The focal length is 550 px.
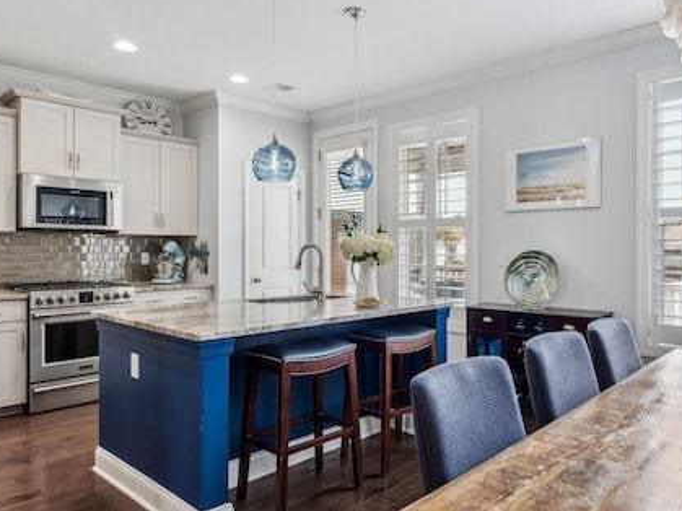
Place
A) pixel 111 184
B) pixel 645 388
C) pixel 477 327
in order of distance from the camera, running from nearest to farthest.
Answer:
pixel 645 388 < pixel 477 327 < pixel 111 184

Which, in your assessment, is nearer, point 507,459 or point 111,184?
point 507,459

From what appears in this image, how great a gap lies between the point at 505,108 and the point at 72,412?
3.97 m

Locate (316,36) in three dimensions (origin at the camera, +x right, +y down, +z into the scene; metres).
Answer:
(-0.16, -1.49, 3.76)

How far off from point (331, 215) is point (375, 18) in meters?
2.54

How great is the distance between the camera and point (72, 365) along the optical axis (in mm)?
4352

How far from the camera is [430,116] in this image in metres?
4.74

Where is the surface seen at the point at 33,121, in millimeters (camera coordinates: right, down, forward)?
(-2298, -1015, 4392)

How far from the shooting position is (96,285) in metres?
4.55

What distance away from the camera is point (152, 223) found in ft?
17.1

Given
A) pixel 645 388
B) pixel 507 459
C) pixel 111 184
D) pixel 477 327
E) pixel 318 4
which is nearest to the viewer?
pixel 507 459

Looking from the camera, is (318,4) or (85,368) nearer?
(318,4)

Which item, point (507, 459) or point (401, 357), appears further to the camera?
point (401, 357)

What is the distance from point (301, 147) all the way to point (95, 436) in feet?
11.0

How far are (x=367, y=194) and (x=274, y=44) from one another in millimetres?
1771

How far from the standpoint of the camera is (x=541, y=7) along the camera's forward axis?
3188 millimetres

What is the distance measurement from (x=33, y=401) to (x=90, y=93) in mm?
2599

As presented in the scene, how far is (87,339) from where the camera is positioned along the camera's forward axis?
440 centimetres

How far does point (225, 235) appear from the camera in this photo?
5274 mm

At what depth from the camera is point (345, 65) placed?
171 inches

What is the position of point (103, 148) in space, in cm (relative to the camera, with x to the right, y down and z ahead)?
(-194, -88, 476)

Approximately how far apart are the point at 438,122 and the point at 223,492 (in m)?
3.40

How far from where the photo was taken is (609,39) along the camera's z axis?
3550 mm
